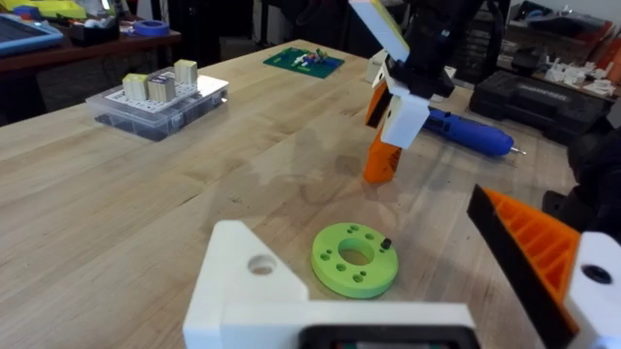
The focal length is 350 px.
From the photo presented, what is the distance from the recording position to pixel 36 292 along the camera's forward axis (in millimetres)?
291

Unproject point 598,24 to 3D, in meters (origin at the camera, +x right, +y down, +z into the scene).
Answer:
(1.335, -0.705, 1.624)

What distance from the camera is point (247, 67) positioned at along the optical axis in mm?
801

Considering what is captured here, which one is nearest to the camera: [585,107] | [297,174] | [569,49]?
[297,174]

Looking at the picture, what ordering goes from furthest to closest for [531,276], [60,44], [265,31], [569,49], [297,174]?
[265,31] → [569,49] → [60,44] → [297,174] → [531,276]

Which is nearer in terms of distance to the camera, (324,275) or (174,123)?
(324,275)

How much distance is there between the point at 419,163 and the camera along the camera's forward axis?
21.61 inches

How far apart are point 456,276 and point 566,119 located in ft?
1.572

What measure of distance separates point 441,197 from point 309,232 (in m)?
0.203

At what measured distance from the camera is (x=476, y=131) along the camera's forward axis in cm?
58.7

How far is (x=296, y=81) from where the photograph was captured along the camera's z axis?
0.764m

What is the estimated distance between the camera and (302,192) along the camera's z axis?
0.450m

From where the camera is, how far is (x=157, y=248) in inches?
13.52

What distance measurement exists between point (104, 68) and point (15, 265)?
2317mm

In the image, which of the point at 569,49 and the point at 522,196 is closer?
the point at 522,196

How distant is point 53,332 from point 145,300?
0.211 ft

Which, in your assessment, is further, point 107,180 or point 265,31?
point 265,31

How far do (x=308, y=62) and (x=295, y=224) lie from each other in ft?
1.914

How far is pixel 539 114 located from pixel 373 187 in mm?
446

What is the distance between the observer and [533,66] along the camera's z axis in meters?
1.578

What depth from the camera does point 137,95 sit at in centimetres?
51.8

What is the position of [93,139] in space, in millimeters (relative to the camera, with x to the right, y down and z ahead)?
(-292, -53, 482)

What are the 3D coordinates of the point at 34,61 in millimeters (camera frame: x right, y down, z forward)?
(-680, -290, 879)
